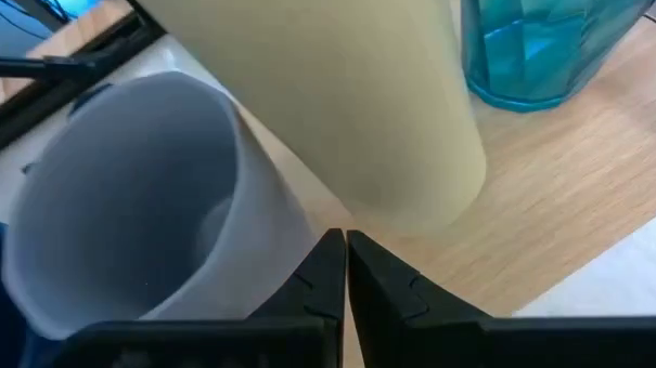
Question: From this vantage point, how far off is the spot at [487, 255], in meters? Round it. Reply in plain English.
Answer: Seen from the camera, the spot at [487, 255] lies at a depth of 0.17 meters.

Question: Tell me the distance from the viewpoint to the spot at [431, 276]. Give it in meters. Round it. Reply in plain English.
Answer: The depth of the spot at [431, 276] is 0.17 meters.

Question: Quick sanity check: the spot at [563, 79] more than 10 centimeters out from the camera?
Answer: yes

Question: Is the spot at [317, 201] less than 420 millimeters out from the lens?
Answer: yes

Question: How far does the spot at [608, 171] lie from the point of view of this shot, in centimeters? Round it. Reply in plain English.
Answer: Along the camera's viewing axis, the spot at [608, 171] is 17 centimeters out.

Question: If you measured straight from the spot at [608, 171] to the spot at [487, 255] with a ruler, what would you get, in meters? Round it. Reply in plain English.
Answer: The straight-line distance between the spot at [608, 171] and the spot at [487, 255] is 0.07 meters.

